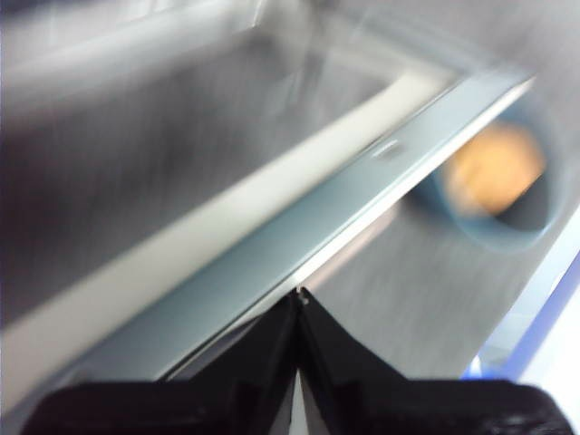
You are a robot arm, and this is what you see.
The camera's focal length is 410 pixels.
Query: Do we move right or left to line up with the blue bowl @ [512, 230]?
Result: The answer is right.
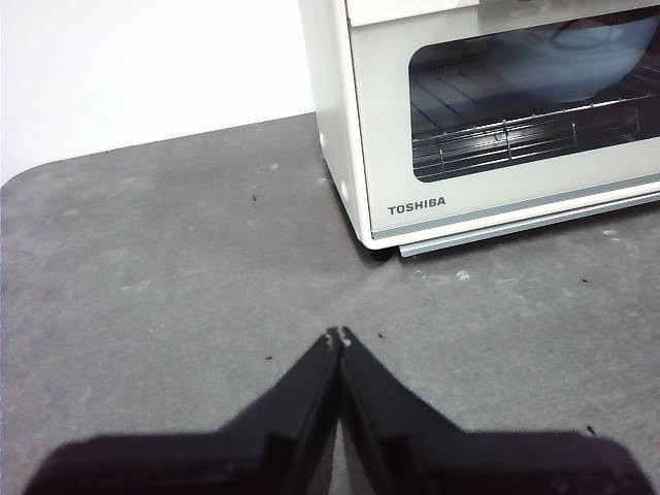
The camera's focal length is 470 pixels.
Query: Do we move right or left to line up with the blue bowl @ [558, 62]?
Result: The answer is right.
